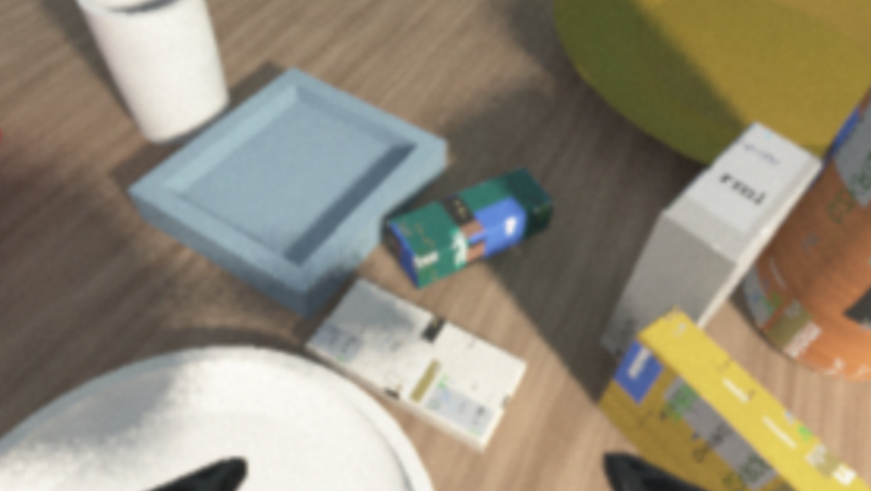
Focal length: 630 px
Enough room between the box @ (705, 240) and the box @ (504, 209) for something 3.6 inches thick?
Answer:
No
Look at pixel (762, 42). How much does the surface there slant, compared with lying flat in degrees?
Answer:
0
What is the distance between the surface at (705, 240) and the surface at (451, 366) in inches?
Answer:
3.7
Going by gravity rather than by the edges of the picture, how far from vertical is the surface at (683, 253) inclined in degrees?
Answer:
0
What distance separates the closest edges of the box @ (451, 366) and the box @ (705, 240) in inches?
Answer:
1.2
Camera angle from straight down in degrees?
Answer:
37
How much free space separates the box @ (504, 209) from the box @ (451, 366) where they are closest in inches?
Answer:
0.4
